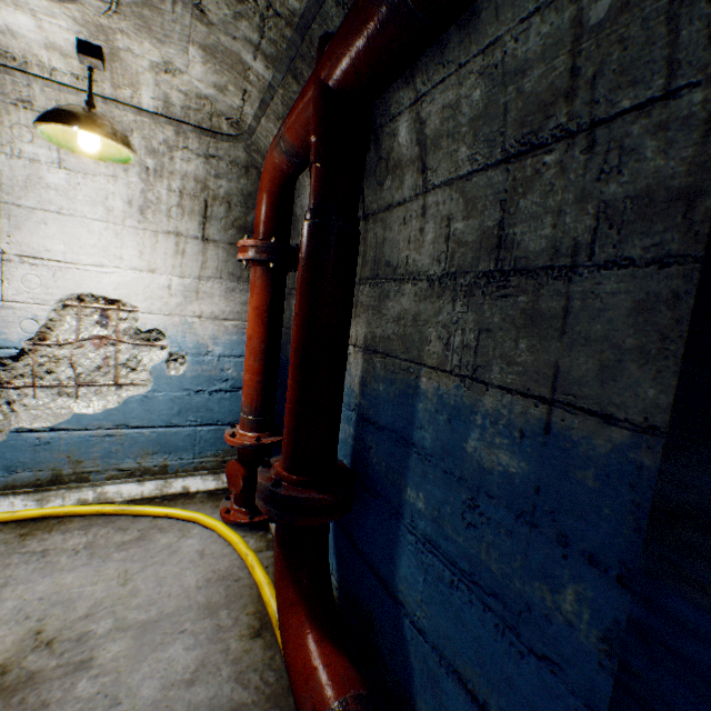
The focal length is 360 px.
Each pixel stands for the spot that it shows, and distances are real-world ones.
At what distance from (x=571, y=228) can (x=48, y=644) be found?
9.29 ft

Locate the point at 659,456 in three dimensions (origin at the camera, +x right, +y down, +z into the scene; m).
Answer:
(0.61, 0.20, 0.72)

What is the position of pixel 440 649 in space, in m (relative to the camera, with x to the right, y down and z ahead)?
(0.30, 1.02, 1.24)

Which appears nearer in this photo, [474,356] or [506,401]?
[506,401]

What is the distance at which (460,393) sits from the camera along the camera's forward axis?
121cm

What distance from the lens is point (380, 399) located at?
1652 mm

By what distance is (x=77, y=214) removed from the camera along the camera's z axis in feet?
8.62

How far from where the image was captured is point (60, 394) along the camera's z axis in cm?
276

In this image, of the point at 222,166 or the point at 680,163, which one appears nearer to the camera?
the point at 680,163

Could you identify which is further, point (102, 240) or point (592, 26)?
point (102, 240)

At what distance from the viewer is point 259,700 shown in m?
1.61

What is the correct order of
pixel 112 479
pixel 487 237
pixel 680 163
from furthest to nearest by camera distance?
1. pixel 112 479
2. pixel 487 237
3. pixel 680 163

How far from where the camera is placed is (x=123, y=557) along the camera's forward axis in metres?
2.38

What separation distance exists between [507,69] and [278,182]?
5.87 ft

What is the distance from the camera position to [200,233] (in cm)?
301

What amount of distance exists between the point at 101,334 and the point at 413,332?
104 inches

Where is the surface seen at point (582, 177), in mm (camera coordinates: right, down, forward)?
(556, -436, 870)

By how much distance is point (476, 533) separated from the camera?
1123mm

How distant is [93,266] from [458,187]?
2802mm

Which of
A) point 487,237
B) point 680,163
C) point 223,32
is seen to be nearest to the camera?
point 680,163

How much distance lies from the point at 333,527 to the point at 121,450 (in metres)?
2.10

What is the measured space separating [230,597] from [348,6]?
9.76 ft

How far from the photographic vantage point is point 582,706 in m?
0.83
